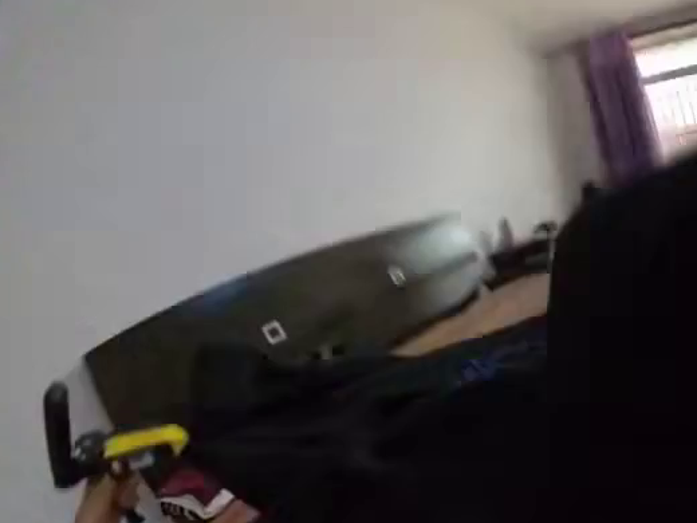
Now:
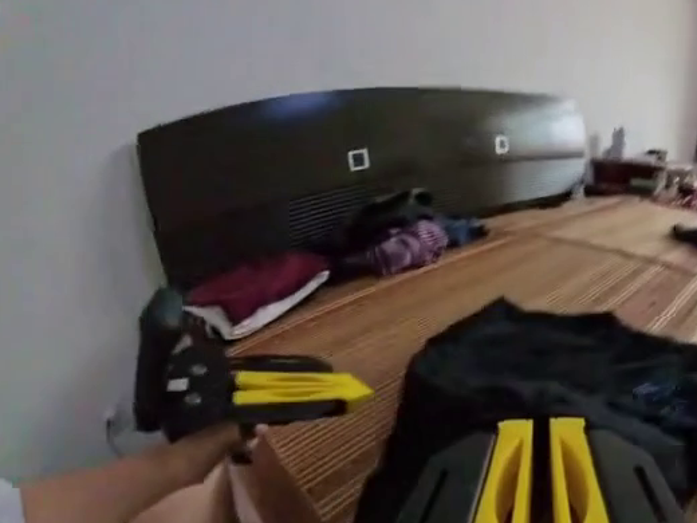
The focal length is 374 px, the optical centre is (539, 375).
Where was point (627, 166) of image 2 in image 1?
[520, 249]
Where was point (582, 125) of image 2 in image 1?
[467, 230]
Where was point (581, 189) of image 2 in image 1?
[483, 287]
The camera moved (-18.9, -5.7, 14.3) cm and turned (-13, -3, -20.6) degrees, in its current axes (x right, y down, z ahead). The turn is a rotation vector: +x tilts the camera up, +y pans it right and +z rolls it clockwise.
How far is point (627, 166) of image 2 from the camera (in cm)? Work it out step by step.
In image 1: (520, 249)
Lens distortion: too large to triangulate
Estimated depth ≈ 264.7 cm
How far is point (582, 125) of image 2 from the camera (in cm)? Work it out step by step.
In image 1: (467, 230)
Lens distortion: too large to triangulate
Estimated depth ≈ 245.4 cm
